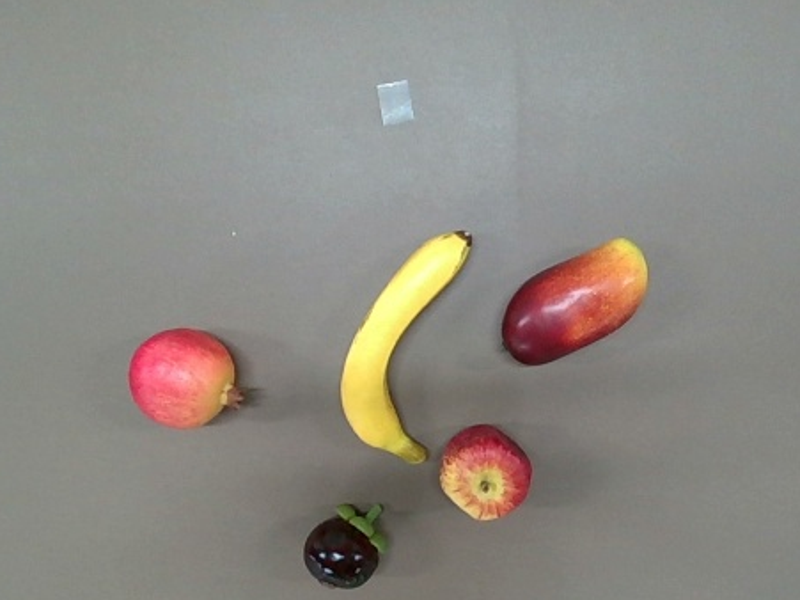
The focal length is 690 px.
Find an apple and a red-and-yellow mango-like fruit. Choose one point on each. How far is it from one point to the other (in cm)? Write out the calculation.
Apple: pixel (486, 469), depth ≈ 51.6 cm
Red-and-yellow mango-like fruit: pixel (577, 300), depth ≈ 49.2 cm
Difference in the image plane ≈ 13.9 cm
Depth difference = 51.6 - 49.2 = 2.4 cm
Straight-line distance = sqrt(difference in the image plane^2 + depth difference^2) = sqrt(13.9^2 + 2.4^2) = 14.1 cm
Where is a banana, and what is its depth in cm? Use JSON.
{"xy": [431, 268], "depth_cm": 51.3}
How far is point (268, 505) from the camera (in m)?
0.595
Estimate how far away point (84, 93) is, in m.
0.530
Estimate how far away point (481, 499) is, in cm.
51.8
